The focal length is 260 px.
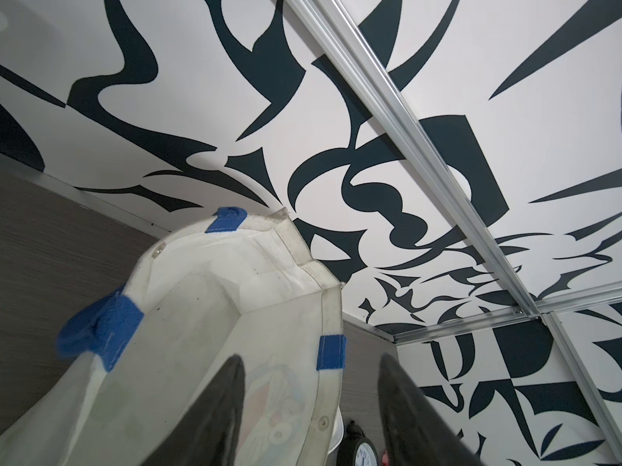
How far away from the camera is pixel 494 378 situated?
77.4 cm

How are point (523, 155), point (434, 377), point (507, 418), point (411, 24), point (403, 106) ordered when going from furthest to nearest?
point (434, 377)
point (507, 418)
point (523, 155)
point (403, 106)
point (411, 24)

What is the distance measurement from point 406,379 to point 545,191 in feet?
1.615

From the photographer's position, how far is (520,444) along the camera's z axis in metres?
0.688

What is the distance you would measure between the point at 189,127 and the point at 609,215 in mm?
697

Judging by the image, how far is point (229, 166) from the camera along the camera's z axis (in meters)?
0.371

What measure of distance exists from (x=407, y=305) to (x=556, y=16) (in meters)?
0.667

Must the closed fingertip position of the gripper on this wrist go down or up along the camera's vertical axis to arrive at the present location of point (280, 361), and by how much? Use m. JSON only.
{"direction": "down", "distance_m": 0.113}

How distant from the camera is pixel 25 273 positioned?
30.5 centimetres

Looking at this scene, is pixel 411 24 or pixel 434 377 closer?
pixel 411 24

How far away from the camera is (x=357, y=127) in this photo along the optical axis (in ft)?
1.087

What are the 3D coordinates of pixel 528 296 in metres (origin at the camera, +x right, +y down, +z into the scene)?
(0.527, 0.143, 0.649)

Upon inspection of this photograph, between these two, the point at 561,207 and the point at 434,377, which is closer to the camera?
the point at 561,207

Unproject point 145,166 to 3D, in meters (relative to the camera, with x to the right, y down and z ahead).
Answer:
(-0.235, -0.089, 0.363)

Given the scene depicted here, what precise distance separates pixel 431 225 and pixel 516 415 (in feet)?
1.984

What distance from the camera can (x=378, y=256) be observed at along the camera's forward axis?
576 mm

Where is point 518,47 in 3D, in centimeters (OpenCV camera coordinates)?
(20.8, -17.6, 26.2)

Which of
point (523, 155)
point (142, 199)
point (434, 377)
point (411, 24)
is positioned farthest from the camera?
point (434, 377)

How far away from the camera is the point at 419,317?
2.832 ft

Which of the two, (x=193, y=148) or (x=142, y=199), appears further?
(x=142, y=199)

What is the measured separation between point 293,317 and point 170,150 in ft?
0.905

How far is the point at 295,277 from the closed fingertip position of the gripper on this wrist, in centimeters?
27.1

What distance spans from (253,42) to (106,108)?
0.620ft

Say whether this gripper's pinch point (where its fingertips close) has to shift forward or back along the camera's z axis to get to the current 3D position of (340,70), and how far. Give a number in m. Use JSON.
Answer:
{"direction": "forward", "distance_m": 0.162}

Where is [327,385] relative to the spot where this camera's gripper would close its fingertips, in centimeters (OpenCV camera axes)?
(2.1, 11.8, 21.1)

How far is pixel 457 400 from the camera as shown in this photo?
2.661 ft

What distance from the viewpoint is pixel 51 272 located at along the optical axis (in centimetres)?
32.3
